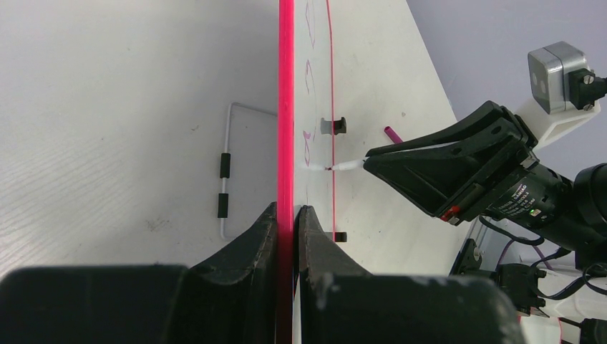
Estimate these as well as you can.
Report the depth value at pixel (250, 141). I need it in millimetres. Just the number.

362

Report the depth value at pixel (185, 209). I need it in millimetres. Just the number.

308

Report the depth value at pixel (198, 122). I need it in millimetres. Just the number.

325

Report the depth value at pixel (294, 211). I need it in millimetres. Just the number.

117

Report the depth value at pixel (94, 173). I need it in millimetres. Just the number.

264

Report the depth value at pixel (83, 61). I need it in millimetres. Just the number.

267

